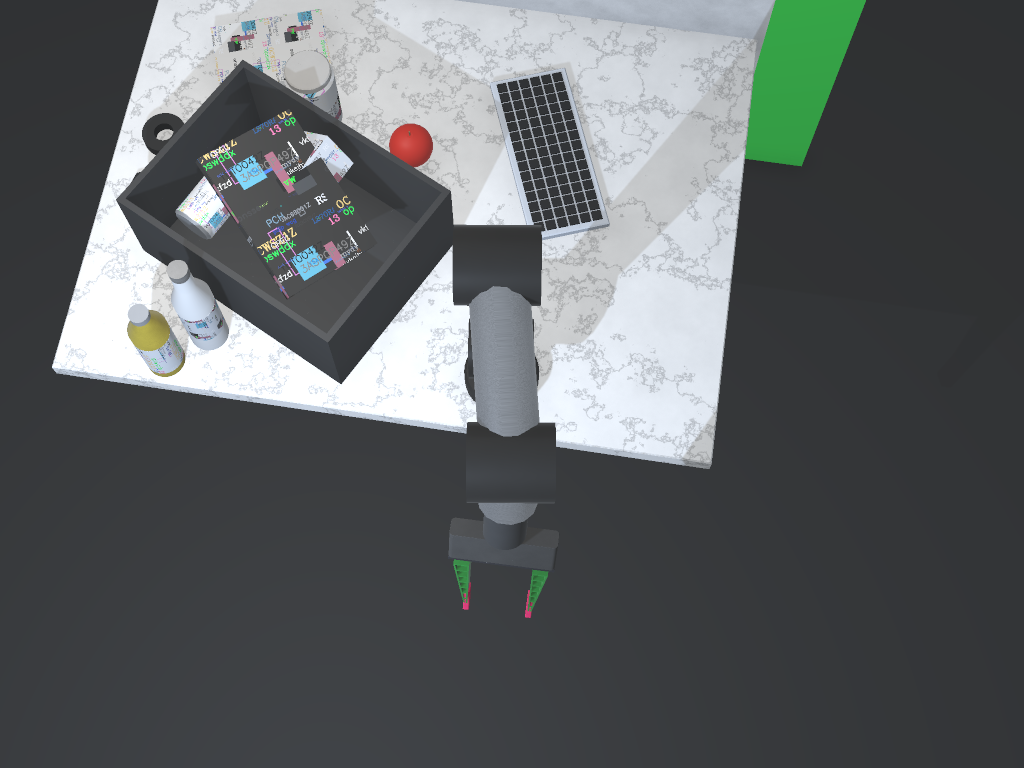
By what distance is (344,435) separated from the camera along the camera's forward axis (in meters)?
3.080

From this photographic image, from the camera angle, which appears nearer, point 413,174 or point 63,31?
point 413,174

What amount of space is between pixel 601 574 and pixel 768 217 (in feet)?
3.082

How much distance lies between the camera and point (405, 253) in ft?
6.836

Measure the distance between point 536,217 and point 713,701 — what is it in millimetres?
1170

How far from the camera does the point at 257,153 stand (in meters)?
2.068

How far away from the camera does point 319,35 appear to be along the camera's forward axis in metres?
2.369

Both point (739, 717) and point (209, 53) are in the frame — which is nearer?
point (209, 53)

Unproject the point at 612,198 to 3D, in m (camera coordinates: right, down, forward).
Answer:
(0.164, -0.302, 2.288)

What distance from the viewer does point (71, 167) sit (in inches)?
130.54

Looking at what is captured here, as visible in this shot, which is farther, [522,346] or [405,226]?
[405,226]

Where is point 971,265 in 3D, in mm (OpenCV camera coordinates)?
(1056, -272, 3228)

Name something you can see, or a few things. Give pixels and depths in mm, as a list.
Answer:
- book [286,203]: 2071 mm

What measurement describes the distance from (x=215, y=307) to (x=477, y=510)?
41.83 inches

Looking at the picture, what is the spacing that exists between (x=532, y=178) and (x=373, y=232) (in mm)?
273

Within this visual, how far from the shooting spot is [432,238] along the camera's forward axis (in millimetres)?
2152

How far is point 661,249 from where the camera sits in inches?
88.79

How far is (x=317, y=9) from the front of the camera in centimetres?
238.8
